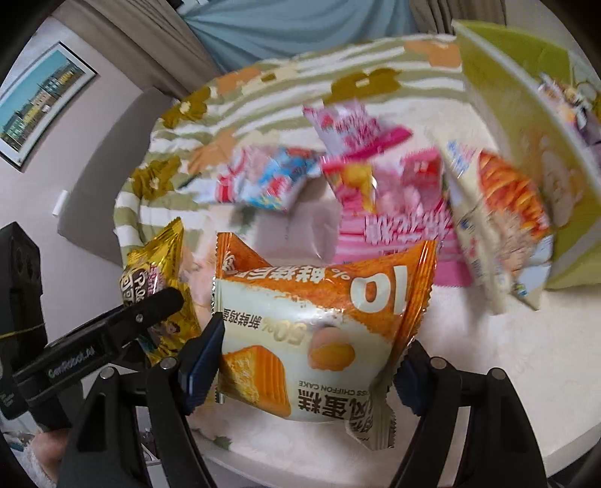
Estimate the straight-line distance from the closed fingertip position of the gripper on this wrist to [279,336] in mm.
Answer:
49

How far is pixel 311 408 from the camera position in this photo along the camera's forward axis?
74mm

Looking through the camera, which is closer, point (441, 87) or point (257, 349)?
point (257, 349)

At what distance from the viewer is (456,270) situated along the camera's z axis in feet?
0.505

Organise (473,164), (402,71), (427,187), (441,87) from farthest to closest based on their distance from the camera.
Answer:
(402,71) → (441,87) → (427,187) → (473,164)

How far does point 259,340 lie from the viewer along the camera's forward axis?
8.4 centimetres

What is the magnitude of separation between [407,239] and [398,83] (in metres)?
0.642

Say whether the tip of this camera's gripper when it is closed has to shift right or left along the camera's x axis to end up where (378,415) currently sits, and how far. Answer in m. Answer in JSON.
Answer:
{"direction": "right", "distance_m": 0.031}

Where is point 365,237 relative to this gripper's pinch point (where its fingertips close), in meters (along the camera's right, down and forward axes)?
(0.044, -0.050, 0.030)

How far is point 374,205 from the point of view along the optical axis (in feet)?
0.492

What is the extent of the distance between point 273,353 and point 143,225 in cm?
86.5

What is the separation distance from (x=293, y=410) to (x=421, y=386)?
50 millimetres

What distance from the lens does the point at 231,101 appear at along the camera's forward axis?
2.774ft

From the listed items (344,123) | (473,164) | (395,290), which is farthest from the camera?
(344,123)

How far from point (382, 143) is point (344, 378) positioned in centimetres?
24.8

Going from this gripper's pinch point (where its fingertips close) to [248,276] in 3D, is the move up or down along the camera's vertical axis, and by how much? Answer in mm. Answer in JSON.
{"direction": "up", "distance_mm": 28}

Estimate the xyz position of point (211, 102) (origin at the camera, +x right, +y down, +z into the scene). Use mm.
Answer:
(-438, -748, 870)

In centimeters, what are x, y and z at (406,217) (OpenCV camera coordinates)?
(7.1, -2.7, 14.5)

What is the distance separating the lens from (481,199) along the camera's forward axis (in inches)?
3.78

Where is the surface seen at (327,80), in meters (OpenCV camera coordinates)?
(0.089, -0.623, 0.635)

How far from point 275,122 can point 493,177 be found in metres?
0.725

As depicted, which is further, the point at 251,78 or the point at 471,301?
the point at 251,78

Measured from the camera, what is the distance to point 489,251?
92mm

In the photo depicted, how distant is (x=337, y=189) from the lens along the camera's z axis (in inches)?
7.00

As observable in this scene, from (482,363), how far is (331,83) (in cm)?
84.0

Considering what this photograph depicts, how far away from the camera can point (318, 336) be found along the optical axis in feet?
0.250
